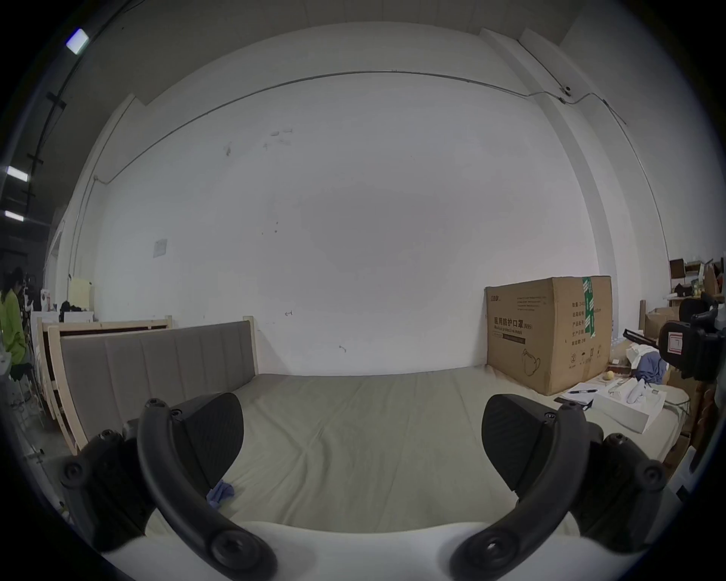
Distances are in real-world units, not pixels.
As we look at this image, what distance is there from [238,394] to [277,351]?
0.426 m

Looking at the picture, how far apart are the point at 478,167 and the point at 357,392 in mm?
1716

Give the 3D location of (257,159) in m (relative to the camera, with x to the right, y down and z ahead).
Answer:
(-0.847, -1.054, 1.378)

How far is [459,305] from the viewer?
125.0cm

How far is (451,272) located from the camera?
1.265 meters

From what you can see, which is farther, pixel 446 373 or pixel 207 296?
pixel 207 296

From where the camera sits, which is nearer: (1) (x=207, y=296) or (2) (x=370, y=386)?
(2) (x=370, y=386)

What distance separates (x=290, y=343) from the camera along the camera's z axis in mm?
1277

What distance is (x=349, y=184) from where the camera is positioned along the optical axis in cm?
132.8

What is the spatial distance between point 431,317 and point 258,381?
1099mm

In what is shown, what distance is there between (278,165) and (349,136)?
1.911 feet

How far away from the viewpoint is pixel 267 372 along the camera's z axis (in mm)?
1268

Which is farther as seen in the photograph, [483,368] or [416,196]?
[416,196]

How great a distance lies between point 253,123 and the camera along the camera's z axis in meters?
1.411

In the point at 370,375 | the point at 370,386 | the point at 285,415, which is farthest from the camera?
the point at 370,375

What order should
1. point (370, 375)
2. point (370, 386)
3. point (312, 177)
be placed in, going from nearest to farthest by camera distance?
point (370, 386)
point (370, 375)
point (312, 177)

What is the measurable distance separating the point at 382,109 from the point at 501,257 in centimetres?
150.2

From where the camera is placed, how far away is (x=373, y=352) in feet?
4.110

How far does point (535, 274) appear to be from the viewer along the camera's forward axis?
123.6 centimetres

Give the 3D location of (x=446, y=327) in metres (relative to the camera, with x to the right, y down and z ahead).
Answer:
(0.510, 0.223, 1.245)

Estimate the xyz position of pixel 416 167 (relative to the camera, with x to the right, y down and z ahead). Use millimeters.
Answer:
(371, -869, 1318)

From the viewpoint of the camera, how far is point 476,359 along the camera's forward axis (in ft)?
4.010

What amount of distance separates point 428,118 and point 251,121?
159.5cm
